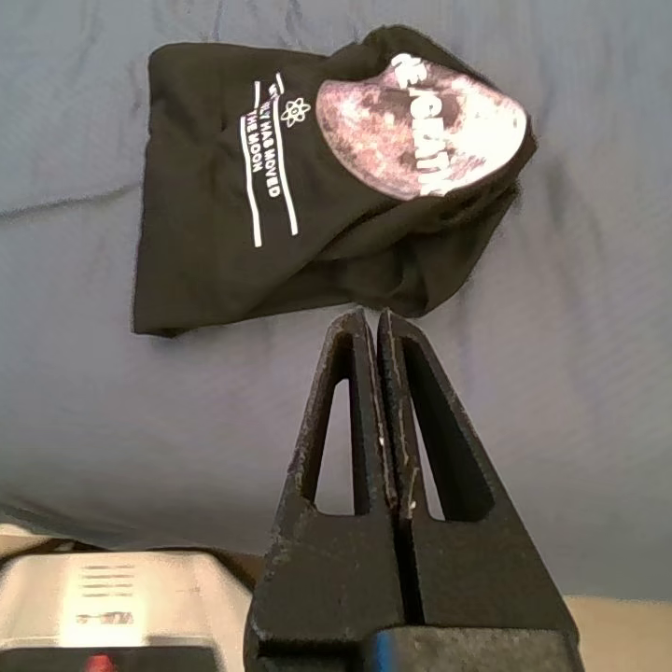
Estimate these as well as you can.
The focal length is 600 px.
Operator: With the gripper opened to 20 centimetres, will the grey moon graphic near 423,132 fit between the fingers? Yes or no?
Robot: Yes
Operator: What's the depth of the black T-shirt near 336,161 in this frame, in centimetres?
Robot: 37.1 centimetres
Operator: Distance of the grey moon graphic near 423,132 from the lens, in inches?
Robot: 14.9 inches
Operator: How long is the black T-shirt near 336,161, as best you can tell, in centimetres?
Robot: 26.2 centimetres
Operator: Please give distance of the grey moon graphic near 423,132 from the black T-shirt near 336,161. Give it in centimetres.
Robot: 6.0 centimetres
